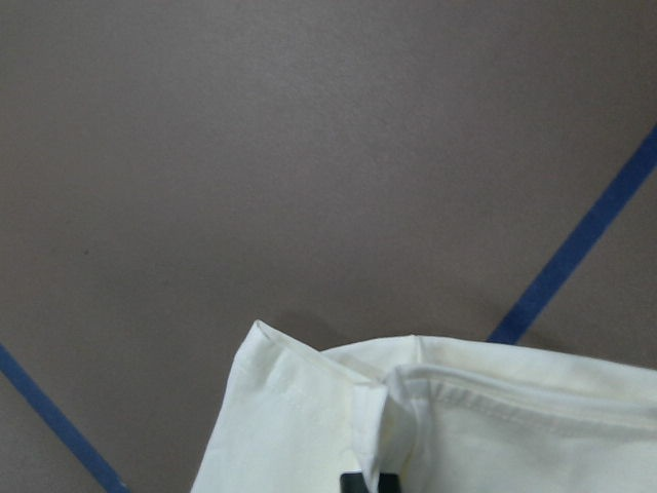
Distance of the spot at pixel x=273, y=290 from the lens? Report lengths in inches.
8.8 in
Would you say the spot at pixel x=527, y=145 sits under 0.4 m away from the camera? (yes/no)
yes
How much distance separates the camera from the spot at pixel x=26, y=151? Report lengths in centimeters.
26.8 cm
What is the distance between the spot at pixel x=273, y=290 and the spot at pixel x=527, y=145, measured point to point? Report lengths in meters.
0.130 m
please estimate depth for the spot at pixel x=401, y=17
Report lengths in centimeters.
22.7 cm
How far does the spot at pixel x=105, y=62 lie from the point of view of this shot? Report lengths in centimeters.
26.4 cm
